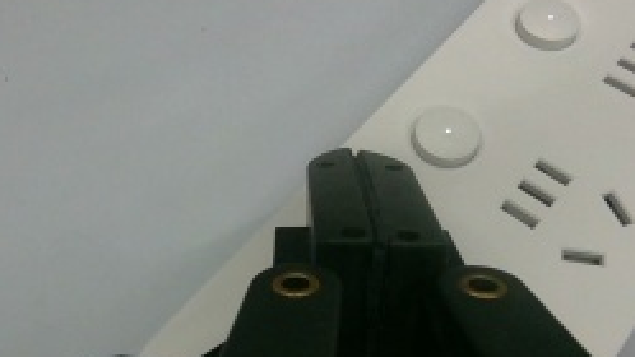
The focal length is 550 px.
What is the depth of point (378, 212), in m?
0.087
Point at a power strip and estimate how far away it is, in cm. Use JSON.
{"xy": [575, 121], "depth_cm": 12.1}
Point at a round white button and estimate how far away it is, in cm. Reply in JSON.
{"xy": [447, 136], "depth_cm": 12.0}
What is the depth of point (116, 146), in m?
0.165
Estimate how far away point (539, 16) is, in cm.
13.3
